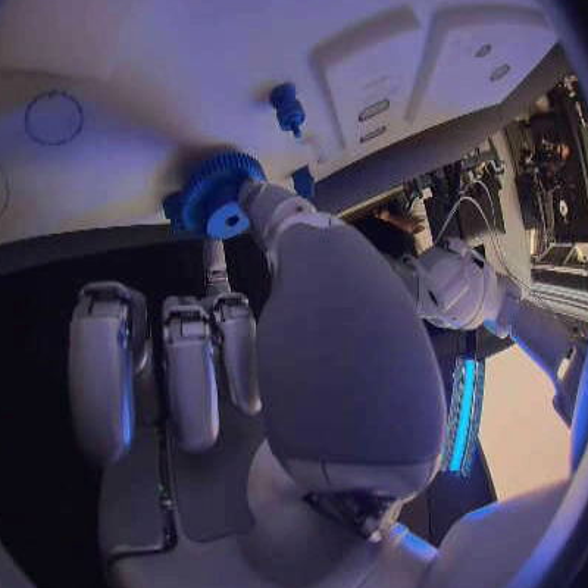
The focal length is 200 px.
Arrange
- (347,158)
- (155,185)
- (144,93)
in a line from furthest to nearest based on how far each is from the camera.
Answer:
(347,158)
(155,185)
(144,93)

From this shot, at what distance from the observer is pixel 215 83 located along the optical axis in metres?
0.06

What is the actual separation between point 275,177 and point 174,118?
12.5 cm

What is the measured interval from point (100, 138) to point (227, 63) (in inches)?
2.38

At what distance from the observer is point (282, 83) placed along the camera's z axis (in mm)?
74

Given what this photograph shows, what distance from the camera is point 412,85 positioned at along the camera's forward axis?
0.294ft

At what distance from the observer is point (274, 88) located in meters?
0.08

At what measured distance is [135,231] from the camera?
149 mm

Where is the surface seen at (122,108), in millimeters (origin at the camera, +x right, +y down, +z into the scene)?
(-64, -57, 43)

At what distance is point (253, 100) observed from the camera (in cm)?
7.9

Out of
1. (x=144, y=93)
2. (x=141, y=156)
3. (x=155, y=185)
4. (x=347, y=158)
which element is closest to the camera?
(x=144, y=93)

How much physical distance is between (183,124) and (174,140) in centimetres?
1.1

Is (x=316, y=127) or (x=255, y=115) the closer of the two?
(x=255, y=115)

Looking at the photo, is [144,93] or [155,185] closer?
[144,93]

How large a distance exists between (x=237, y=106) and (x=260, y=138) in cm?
3.6

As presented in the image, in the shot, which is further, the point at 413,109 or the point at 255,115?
the point at 413,109

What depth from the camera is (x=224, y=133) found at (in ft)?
0.30

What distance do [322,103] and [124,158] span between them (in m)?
0.12

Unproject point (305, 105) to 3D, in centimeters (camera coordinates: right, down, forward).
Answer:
(0.9, -8.8, 9.5)

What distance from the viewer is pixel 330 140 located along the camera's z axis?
0.15 m

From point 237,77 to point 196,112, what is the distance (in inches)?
0.94

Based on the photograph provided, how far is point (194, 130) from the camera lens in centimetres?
7.8

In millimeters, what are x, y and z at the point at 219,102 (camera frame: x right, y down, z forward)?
(-32, -71, 70)
